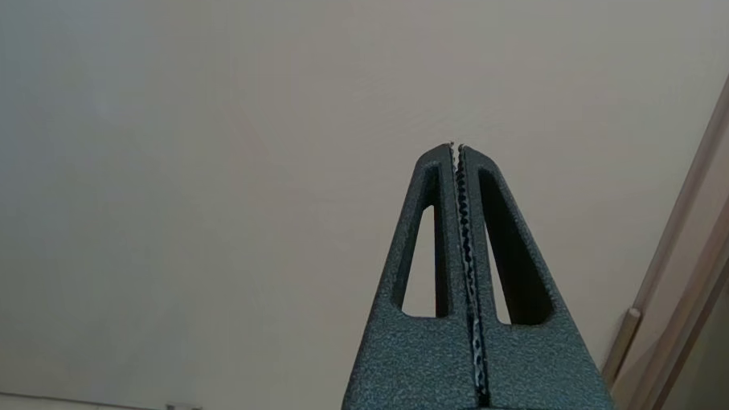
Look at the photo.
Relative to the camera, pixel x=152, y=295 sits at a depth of 70.6 centimeters.
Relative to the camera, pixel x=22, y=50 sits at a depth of 56.0 centimeters.
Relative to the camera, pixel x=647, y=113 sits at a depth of 48.0 centimeters.
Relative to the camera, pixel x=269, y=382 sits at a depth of 75.6 centimeters.
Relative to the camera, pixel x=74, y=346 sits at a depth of 78.2 centimeters.
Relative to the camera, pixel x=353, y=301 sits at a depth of 65.5 centimeters.
